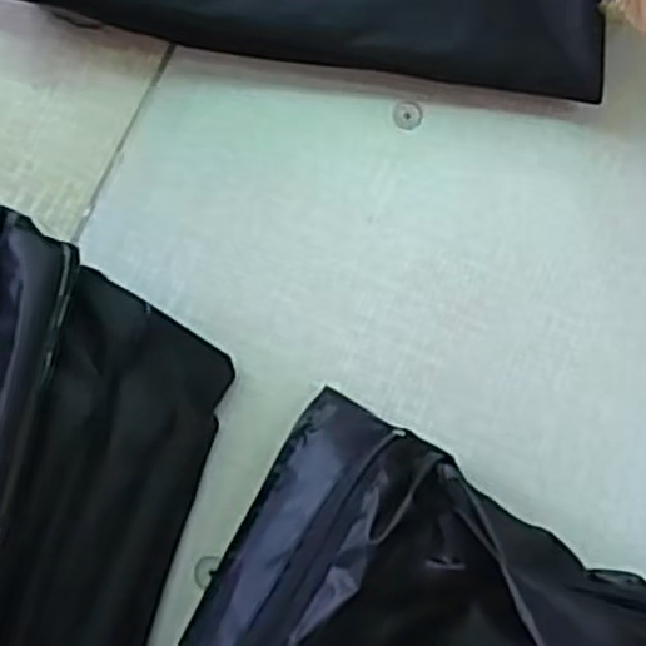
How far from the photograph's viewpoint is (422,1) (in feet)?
1.183

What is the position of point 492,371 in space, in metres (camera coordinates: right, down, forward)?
(0.076, 0.020, 0.377)

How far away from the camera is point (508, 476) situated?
37.3cm

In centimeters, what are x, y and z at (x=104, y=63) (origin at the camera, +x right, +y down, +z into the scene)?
(-10.4, -12.5, 40.1)

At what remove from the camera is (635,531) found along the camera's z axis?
368 mm

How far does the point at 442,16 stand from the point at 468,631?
257 mm

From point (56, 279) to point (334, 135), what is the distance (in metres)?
0.139

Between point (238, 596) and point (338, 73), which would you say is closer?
point (238, 596)

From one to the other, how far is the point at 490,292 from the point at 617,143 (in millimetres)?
92

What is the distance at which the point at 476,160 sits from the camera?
0.383m

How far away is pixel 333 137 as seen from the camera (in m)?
0.390

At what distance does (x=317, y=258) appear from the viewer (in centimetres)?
38.9

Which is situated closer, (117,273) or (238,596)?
(238,596)

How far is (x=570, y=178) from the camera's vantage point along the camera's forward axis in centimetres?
38.0

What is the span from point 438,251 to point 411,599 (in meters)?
0.145

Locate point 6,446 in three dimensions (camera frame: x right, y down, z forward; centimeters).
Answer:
(-11.7, 4.4, 33.9)

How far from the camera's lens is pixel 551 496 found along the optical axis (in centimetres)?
37.0

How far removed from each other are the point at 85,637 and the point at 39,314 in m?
0.131

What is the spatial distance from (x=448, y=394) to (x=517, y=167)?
109mm

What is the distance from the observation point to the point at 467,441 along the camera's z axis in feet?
1.239
